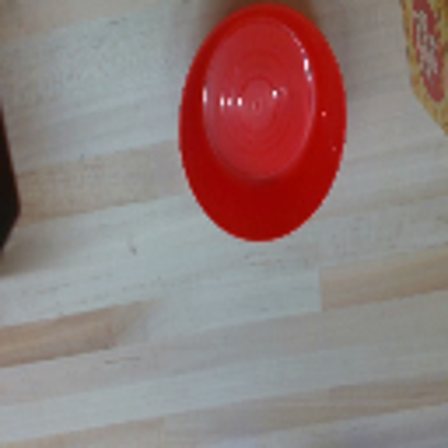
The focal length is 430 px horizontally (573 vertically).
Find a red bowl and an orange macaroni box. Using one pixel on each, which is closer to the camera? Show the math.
Red bowl: pixel (264, 110), depth ≈ 32.9 cm
Orange macaroni box: pixel (418, 29), depth ≈ 28.2 cm
Comparison: 28.2 < 32.9
Answer: orange macaroni box
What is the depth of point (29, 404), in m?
0.433
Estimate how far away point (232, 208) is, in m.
0.333
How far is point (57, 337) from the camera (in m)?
0.405
